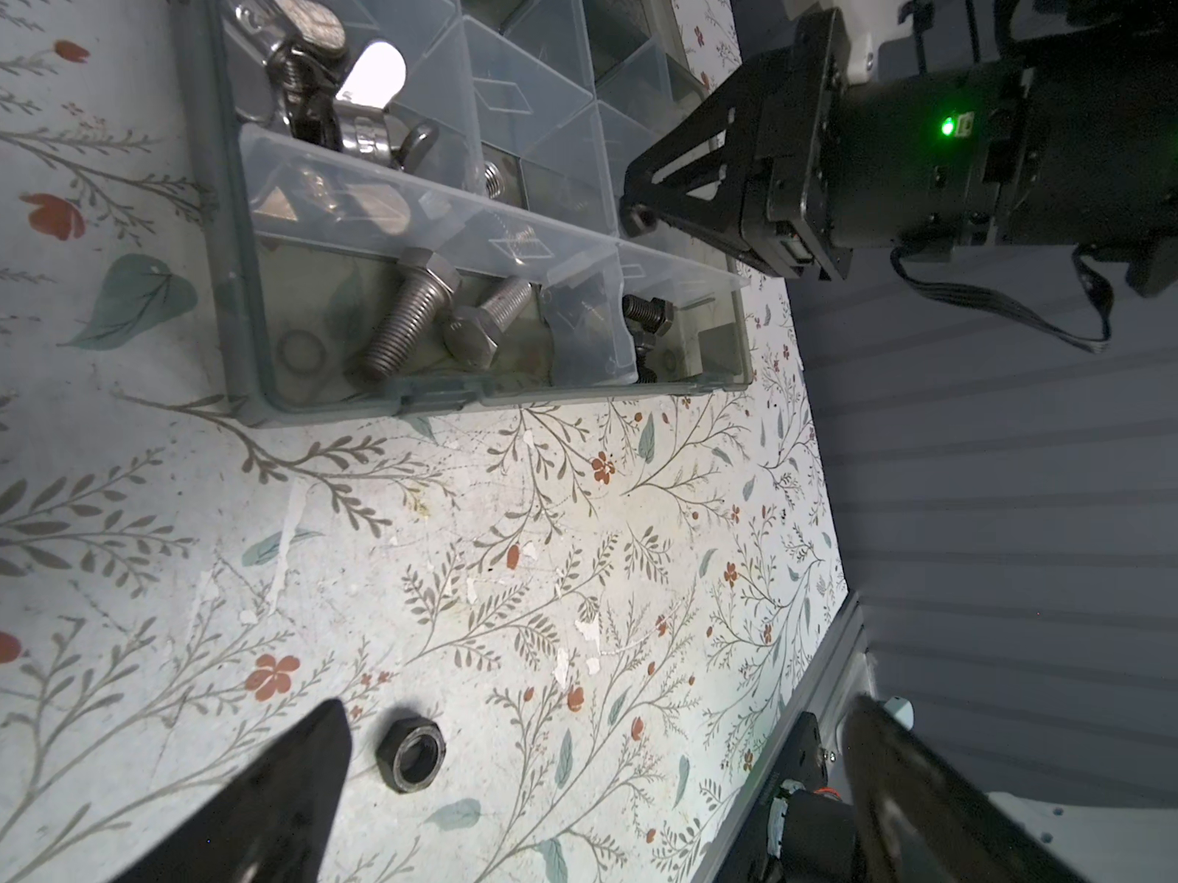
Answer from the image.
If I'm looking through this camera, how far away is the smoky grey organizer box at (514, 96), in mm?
~219 mm
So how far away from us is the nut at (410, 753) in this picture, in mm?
~185 mm
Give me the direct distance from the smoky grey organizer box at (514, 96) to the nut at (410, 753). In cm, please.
~26 cm
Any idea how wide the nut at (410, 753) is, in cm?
~2 cm
